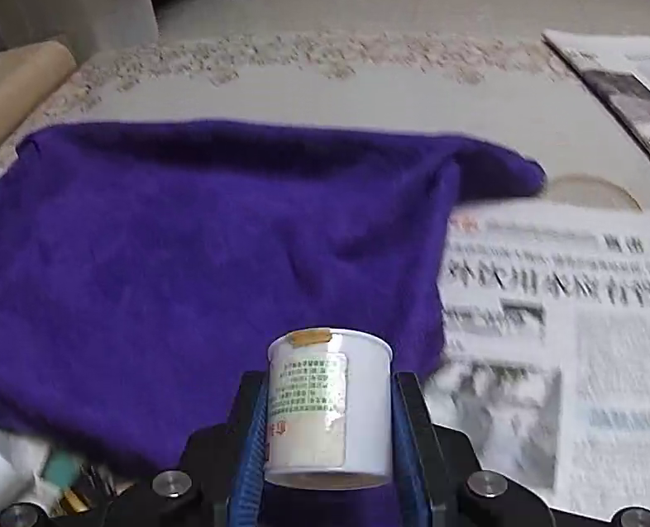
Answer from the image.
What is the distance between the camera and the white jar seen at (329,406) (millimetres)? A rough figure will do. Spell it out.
ninety-five millimetres

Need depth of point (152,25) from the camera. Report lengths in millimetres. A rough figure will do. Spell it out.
one thousand five hundred eighty-six millimetres

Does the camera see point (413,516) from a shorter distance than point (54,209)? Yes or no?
yes

